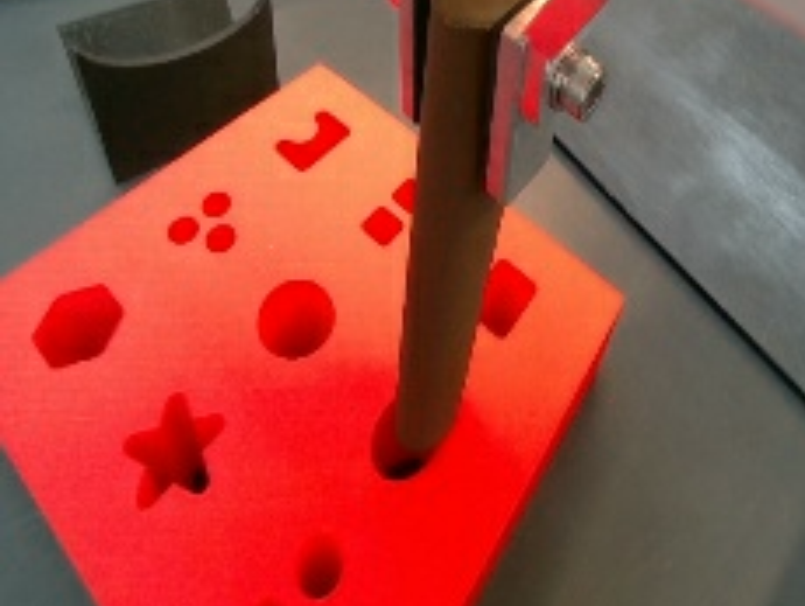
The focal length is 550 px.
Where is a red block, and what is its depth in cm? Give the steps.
Pixel: (194, 425)
Opposite edges: (65, 242), (487, 566)
Size in pixels = √((487 - 65)² + (566 - 242)²) = 532 px
Real size ≈ 22.8 cm
Depth = focal length · real size / size in pixels = 550 · 22.8 / 532 = 23.6 cm
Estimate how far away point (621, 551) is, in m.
0.26
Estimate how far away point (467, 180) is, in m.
0.15
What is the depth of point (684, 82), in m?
0.38
